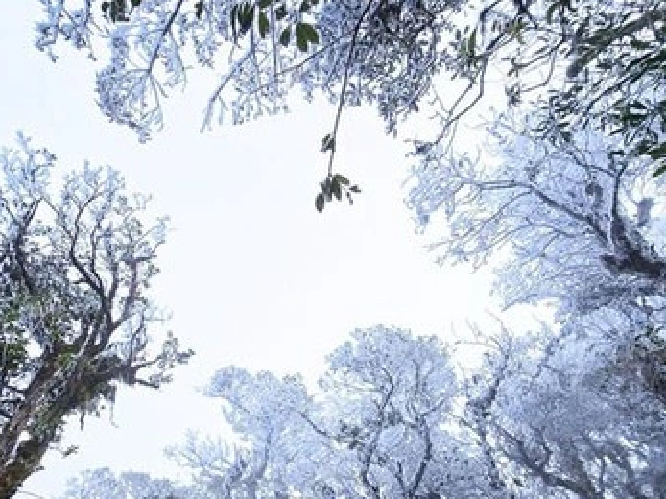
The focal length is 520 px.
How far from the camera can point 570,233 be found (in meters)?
10.3

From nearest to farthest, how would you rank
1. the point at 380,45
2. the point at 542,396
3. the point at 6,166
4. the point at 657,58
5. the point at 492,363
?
the point at 657,58
the point at 380,45
the point at 6,166
the point at 492,363
the point at 542,396

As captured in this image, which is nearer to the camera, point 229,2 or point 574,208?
point 229,2

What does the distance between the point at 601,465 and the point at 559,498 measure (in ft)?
8.48

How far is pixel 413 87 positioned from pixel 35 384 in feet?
19.3

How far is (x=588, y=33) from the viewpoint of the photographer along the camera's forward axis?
408 cm

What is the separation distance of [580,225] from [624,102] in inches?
271

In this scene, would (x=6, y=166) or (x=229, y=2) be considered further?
(x=6, y=166)

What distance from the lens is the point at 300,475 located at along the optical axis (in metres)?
18.4

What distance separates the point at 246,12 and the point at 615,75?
2961mm

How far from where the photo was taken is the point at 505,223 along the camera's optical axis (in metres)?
10.7

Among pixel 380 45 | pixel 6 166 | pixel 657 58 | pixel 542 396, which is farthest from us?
pixel 542 396

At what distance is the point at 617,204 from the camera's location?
29.1 feet

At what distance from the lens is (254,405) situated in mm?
18827

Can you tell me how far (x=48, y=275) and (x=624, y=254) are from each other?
970 centimetres

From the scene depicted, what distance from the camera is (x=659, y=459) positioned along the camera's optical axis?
15972mm

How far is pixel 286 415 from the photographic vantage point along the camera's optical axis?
731 inches

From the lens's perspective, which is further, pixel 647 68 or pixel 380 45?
pixel 380 45

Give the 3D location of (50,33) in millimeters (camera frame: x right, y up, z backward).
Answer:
(-1620, 1214, -2875)

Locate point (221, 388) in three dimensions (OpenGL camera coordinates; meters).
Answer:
(-4.49, -5.55, -19.46)

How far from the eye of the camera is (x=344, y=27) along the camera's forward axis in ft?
10.8

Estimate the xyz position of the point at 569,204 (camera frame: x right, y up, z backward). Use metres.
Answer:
(4.20, 0.74, -10.20)

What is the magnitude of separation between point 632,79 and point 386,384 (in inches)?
410
